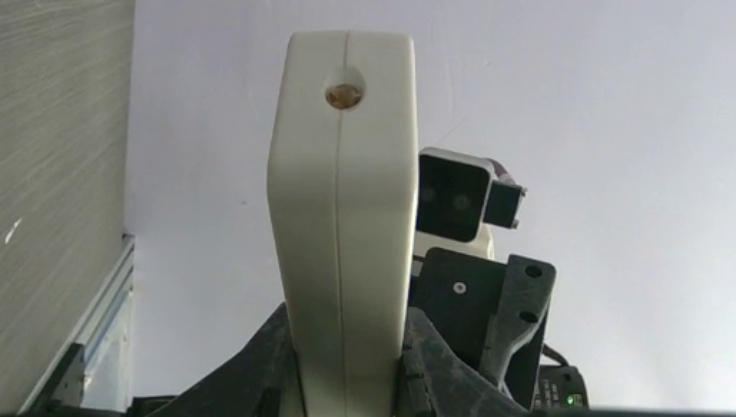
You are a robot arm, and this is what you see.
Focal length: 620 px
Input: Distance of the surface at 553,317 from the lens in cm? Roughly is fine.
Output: 85
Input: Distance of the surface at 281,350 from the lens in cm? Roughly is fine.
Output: 11
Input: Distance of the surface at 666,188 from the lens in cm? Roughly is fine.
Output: 79
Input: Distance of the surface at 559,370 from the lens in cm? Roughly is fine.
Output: 35
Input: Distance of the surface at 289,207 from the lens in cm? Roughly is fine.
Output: 8
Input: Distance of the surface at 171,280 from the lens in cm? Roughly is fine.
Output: 78
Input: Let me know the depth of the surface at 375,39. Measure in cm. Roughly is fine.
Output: 9
